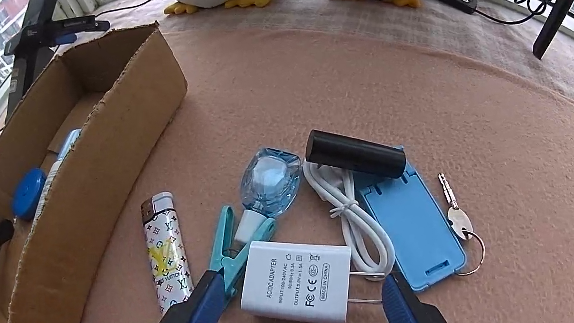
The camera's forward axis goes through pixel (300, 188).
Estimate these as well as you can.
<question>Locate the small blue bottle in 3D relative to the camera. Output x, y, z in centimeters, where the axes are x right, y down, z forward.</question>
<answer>-1.6, -1.0, 15.3</answer>
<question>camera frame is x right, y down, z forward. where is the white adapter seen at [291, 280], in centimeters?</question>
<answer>-0.5, 3.4, 12.2</answer>
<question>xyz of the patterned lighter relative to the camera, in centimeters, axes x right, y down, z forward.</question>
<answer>-6.8, 4.3, 13.9</answer>
